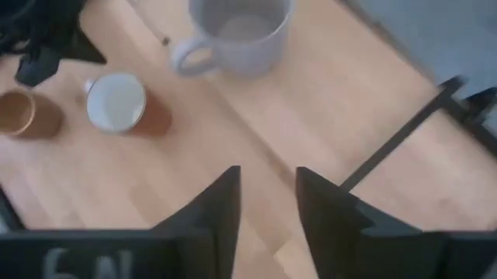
Prompt: left/right distance from the fingertips to the grey mug
Answer in a sentence.
Response: The off-center distance of the grey mug from the gripper centerline is 0.020 m left.

Prompt: How far does the handle at (192, 70) sit from the gripper fingertips? Answer in a sentence.
Response: Distance from the claw tips to the handle at (192, 70) is estimated at 0.191 m.

Prompt: How far forward is the grey mug, measured from the fingertips along where the gripper points? Answer in a sentence.
Response: The fingertips would draw even with the grey mug after a forward move of 0.248 m.

